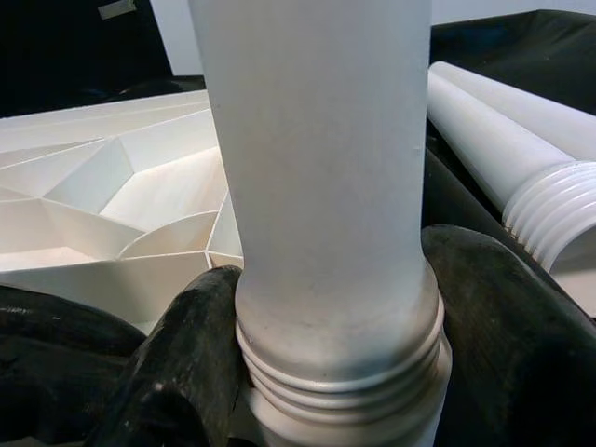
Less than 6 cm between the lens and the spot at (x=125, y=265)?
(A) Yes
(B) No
B
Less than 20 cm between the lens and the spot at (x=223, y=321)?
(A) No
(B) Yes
B
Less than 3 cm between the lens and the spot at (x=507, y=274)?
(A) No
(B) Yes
A
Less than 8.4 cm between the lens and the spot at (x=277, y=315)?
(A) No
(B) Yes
B
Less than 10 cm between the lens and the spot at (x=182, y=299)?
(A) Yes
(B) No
A
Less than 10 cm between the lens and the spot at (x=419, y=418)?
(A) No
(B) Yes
B
